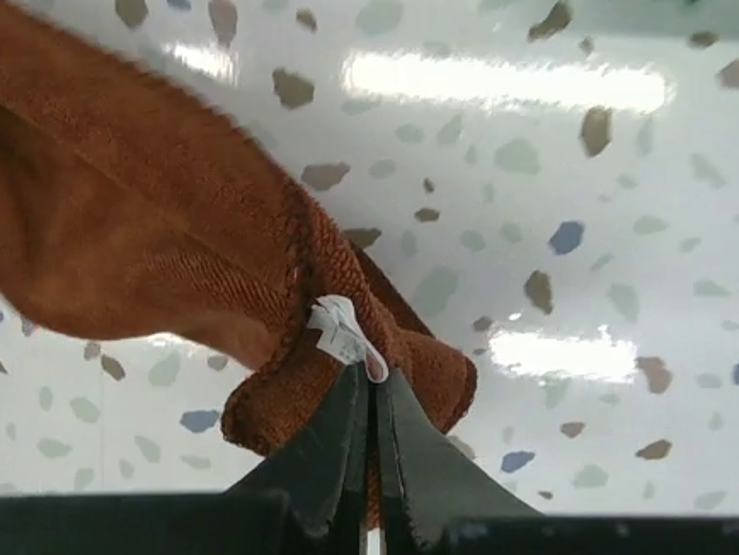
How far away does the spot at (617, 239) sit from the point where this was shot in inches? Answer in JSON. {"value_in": 11.2}
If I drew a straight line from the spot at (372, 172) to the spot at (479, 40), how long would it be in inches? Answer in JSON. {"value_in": 2.7}
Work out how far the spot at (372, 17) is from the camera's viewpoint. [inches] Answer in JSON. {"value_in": 11.0}
